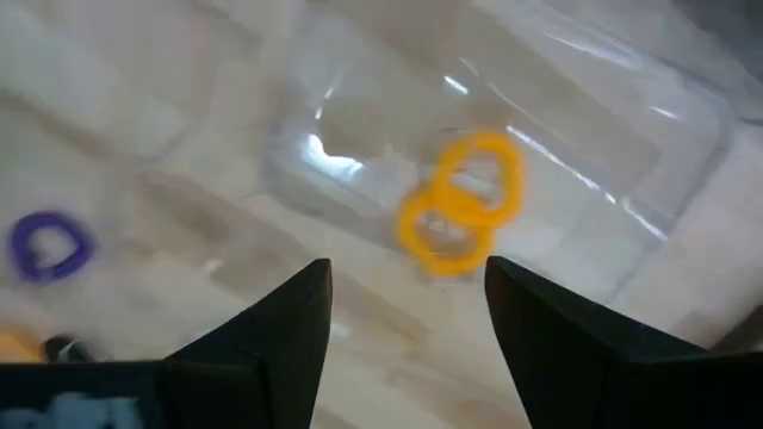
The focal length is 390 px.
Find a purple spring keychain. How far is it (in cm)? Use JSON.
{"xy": [38, 221], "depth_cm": 23.9}
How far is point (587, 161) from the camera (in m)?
0.21
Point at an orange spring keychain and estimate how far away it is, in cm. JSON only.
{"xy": [444, 198], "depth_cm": 22.3}
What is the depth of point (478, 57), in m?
0.20
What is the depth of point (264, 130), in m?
0.21
